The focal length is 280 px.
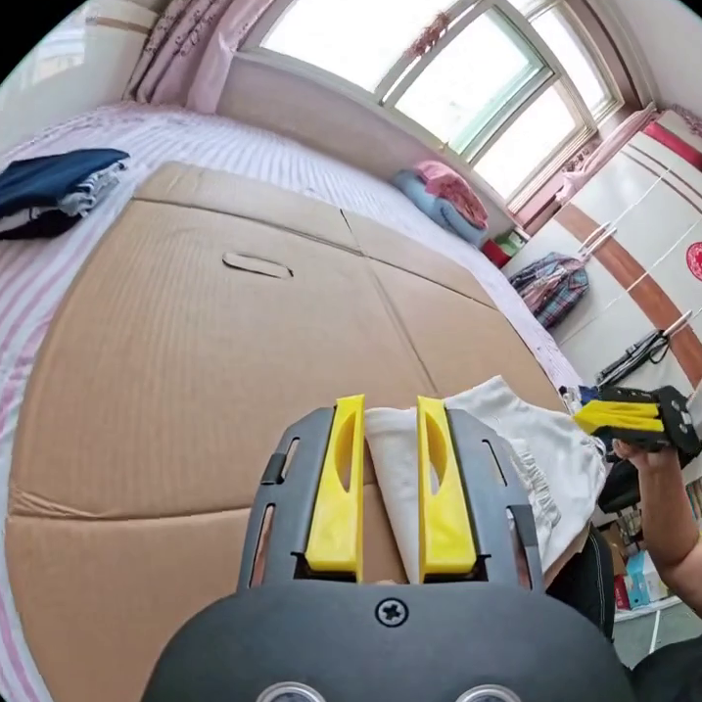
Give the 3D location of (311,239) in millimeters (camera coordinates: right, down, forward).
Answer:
(-102, -283, 677)

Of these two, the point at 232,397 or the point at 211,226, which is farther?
the point at 211,226

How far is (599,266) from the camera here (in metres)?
1.98

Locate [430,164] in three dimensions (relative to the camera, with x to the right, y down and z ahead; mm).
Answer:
(574, -1509, 1905)

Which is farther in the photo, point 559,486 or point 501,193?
point 501,193

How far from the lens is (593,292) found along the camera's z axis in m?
2.01

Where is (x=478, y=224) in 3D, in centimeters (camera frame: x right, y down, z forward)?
(103.6, -111.3, 208.8)

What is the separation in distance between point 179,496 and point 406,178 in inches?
98.17

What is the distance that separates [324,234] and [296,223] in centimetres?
8.3

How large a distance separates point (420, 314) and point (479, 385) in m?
0.23

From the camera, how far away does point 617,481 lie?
137.3 cm

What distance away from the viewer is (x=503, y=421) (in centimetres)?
54.1

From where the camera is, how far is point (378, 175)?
2145mm

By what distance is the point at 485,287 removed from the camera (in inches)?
55.63

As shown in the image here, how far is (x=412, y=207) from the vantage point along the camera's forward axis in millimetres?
1883

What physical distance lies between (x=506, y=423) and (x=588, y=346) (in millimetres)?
2423

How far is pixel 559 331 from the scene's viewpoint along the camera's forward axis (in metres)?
2.29

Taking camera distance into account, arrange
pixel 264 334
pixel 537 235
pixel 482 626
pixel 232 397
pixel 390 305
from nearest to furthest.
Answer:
pixel 482 626 → pixel 232 397 → pixel 264 334 → pixel 390 305 → pixel 537 235

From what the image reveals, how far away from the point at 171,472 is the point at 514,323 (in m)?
1.54

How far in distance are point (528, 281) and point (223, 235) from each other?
282.9cm

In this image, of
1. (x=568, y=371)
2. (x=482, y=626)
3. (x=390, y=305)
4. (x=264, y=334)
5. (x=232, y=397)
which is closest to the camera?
(x=482, y=626)

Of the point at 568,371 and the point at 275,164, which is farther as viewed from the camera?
the point at 568,371

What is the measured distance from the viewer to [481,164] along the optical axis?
260.1 cm
